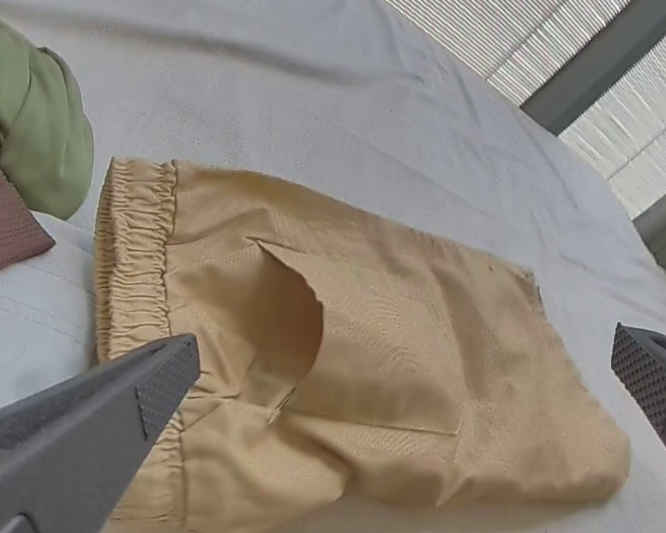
Checking: how far is pixel <73, 191> from my camera right now? No need to be exact. Spell it out.
=> Twenty-one centimetres
Checking: how far is pixel <278, 306> from my camera right now? No need to be exact. Spell it out.
=> Twenty-two centimetres
Checking: how far is pixel <653, 475> from my camera right now? No need to be exact. Spell it out.
=> Forty-four centimetres
Checking: how far is pixel <42, 108> from my camera right now? No need to be exact. Spell it out.
=> Twenty centimetres
Checking: how far is pixel <171, 67> from my camera right now? No need to be exact. Spell it out.
=> Thirty-three centimetres
